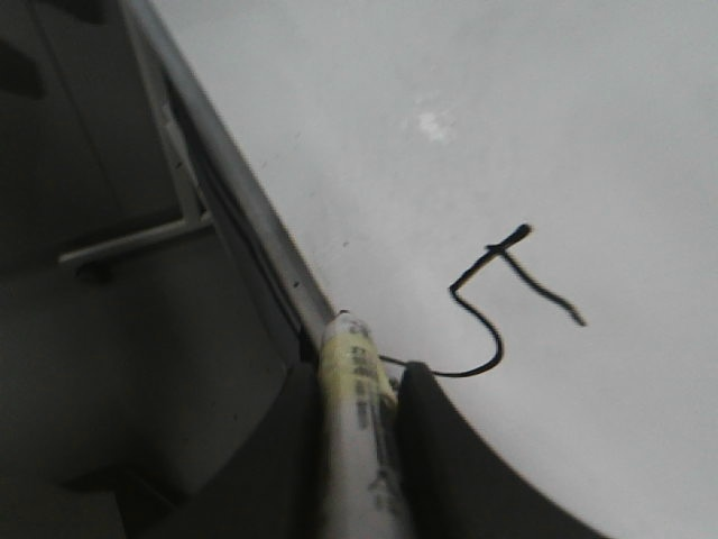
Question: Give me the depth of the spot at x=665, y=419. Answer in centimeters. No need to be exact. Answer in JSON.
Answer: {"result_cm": 21}

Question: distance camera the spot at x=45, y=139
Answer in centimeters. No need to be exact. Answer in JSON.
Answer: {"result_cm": 103}

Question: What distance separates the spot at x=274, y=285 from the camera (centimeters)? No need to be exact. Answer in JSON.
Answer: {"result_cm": 35}

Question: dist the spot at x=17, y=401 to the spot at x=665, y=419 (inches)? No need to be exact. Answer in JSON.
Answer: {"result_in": 52}

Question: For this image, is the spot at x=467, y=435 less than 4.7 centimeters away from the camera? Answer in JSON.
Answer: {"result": false}

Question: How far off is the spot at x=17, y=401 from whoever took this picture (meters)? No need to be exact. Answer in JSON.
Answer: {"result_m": 1.19}

